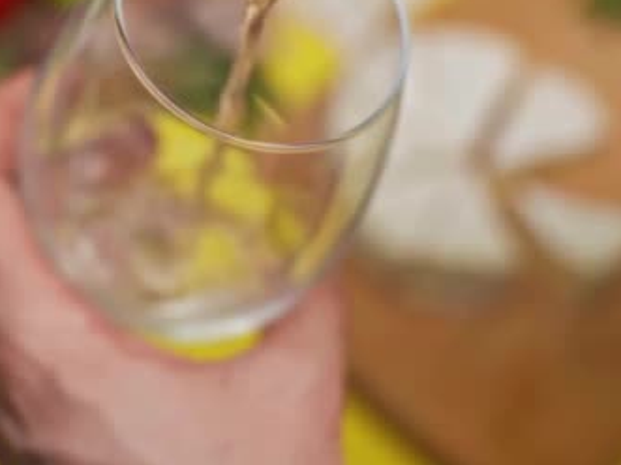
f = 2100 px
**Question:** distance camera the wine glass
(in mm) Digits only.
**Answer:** 460

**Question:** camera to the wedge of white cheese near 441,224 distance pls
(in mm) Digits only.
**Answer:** 572

